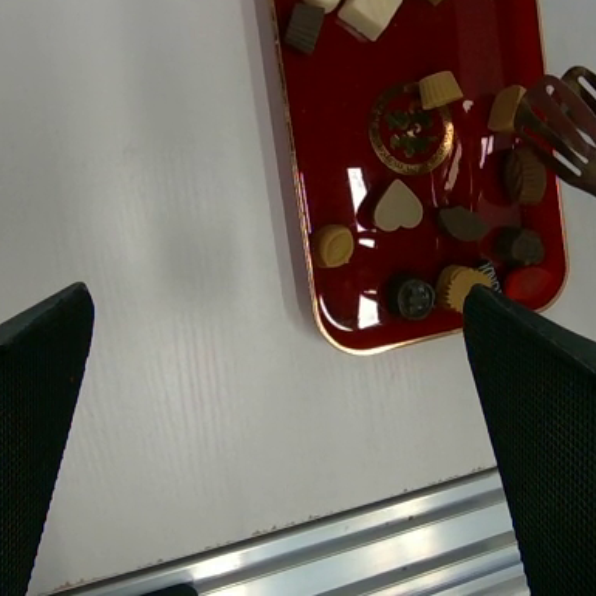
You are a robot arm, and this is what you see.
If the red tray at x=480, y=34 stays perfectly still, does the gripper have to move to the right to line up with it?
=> yep
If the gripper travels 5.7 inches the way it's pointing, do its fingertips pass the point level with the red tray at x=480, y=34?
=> nope
